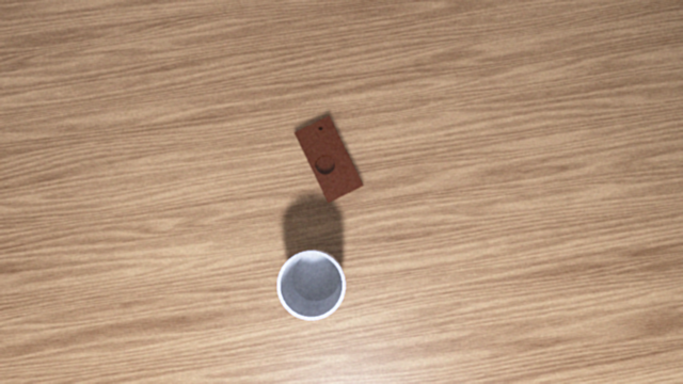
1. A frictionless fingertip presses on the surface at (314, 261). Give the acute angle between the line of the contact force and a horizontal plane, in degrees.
90 deg.
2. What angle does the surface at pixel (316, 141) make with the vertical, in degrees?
90 deg.
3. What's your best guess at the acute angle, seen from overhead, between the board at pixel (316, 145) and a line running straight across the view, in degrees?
64 deg.
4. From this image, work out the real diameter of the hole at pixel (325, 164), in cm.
2.5 centimetres.
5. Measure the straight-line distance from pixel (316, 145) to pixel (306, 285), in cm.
17.7 centimetres.
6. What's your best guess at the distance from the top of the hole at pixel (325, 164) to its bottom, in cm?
0.9 centimetres.
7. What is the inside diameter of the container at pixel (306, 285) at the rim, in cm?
6.8 centimetres.
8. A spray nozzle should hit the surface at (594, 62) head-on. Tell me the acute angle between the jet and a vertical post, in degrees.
0 deg.
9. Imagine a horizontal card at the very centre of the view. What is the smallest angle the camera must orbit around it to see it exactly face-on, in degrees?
4 deg.
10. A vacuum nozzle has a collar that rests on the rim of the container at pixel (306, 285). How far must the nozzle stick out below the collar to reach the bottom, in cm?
7.2 centimetres.
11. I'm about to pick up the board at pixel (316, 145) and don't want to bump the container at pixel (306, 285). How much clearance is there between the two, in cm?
6.1 centimetres.
